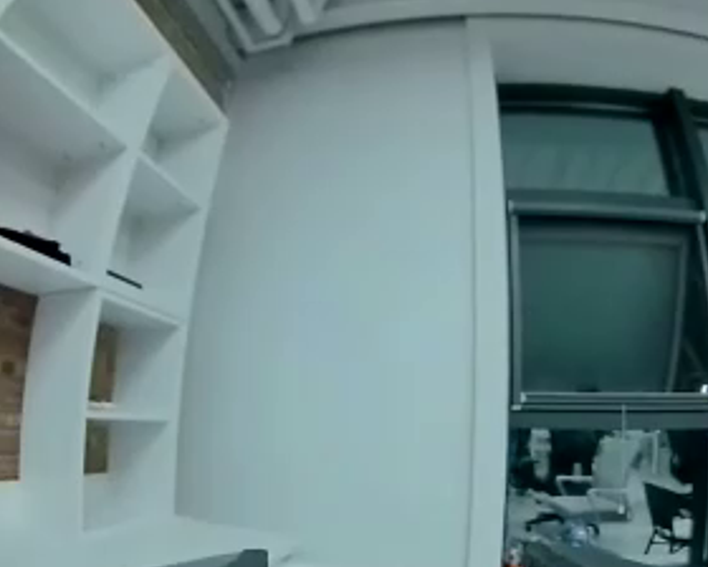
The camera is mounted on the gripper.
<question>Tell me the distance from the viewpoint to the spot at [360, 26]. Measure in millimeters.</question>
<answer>1677 mm.</answer>
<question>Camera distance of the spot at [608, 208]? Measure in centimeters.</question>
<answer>135 cm.</answer>
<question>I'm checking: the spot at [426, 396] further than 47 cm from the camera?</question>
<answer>Yes.</answer>
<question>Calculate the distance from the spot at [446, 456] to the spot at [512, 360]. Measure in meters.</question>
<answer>0.44 m.</answer>
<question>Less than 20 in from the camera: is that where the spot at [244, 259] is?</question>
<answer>No.</answer>
